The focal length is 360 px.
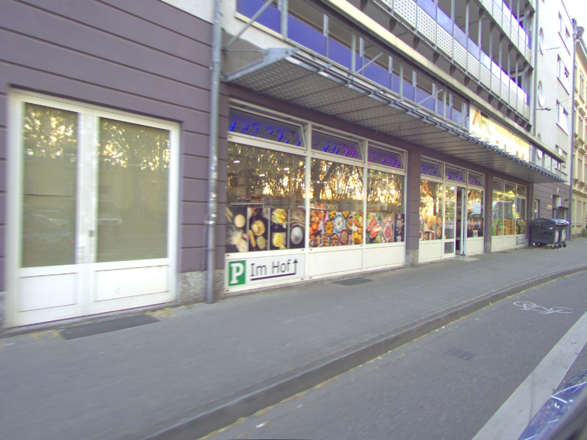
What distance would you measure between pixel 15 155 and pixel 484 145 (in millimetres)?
10254

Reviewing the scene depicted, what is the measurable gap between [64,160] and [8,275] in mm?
1313

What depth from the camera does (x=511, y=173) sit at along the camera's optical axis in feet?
53.4

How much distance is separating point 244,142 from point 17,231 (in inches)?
129

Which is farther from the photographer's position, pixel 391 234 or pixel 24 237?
pixel 391 234

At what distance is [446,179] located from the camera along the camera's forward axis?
11519 millimetres

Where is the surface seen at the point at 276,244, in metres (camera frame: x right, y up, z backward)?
(-0.30, -0.41, -6.37)

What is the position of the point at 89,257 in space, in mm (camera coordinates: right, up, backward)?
(-2419, -431, -4176)

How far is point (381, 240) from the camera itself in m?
8.91

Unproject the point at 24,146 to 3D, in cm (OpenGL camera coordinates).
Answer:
(-288, 75, -372)

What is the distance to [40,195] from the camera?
381 cm

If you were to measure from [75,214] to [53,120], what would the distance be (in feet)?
3.39

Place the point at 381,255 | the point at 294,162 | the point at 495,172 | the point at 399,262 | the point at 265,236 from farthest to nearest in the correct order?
the point at 495,172, the point at 294,162, the point at 399,262, the point at 381,255, the point at 265,236

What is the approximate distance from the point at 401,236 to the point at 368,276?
2.14m

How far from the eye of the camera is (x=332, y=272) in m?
7.56

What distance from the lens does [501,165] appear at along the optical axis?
46.2 ft

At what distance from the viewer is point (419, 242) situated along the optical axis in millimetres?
10107

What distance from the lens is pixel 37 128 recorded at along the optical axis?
12.4ft

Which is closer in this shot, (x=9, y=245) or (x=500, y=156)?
(x=9, y=245)

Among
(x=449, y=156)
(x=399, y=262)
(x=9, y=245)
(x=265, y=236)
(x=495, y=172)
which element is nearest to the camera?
(x=9, y=245)

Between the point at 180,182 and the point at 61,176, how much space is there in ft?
4.78

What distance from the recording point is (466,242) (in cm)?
1326

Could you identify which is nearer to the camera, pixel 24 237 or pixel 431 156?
pixel 24 237
